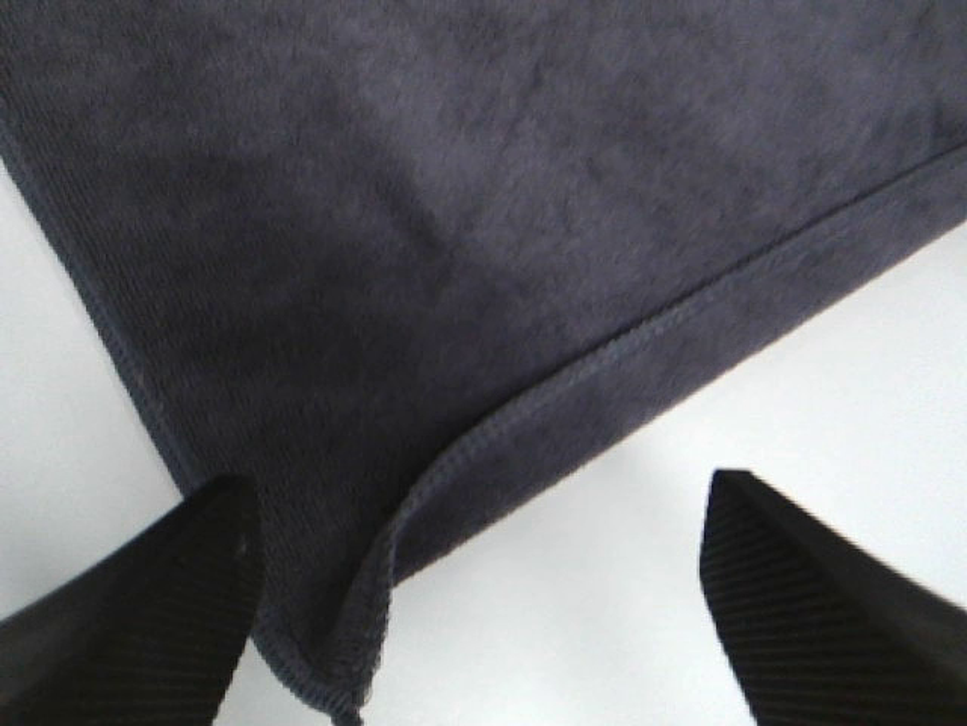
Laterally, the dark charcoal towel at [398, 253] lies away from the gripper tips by 2.0 centimeters to the left.
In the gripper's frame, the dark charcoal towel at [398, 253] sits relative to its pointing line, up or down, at 2.4 centimeters up.
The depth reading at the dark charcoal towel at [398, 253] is 18.8 centimeters.
